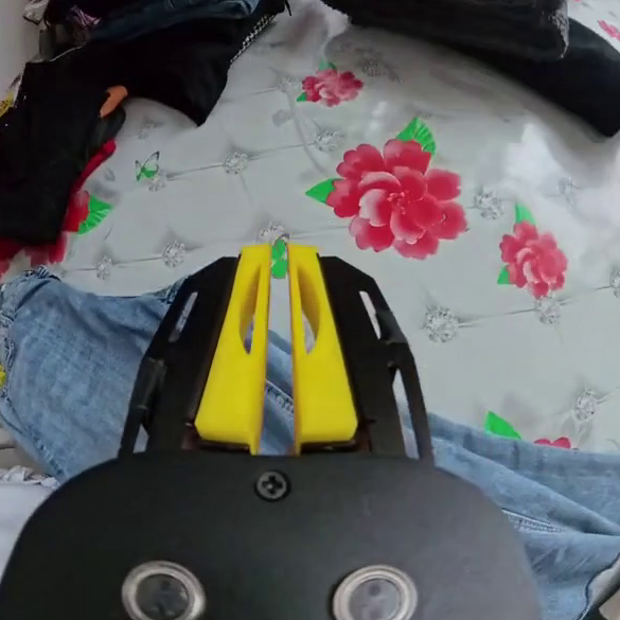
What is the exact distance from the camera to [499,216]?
25.9 centimetres

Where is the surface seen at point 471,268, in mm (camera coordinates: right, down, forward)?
(152, -33, 259)

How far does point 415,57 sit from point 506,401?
41.4 cm

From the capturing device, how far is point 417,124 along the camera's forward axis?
284 mm

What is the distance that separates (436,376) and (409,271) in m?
0.10

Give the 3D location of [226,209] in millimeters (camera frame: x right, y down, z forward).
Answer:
(-92, -110, 305)

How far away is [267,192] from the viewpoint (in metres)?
0.30

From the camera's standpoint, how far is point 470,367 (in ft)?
0.82

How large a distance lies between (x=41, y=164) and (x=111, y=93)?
16.4cm

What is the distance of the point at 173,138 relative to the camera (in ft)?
1.09

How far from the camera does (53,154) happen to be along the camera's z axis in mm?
280

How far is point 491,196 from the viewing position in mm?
262

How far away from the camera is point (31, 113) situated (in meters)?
0.25

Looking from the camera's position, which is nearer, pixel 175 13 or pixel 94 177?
pixel 175 13

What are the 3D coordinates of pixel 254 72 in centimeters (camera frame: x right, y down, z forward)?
(-6.8, -33.5, 32.9)

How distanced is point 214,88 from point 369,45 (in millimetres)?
232

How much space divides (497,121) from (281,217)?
0.28m

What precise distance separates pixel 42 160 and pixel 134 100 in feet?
0.63

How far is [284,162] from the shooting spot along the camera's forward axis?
0.991ft
